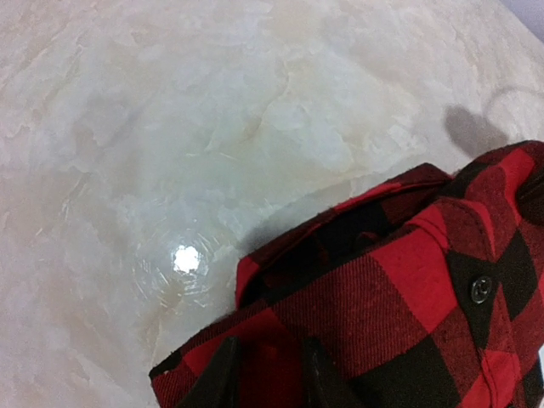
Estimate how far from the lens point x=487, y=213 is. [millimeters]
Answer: 107
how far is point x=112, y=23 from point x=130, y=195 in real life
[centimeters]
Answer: 13.0
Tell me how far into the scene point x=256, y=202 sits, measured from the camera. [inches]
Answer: 5.6
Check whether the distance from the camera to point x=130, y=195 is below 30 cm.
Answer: yes
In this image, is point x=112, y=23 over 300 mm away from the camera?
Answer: no
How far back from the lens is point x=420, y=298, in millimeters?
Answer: 92
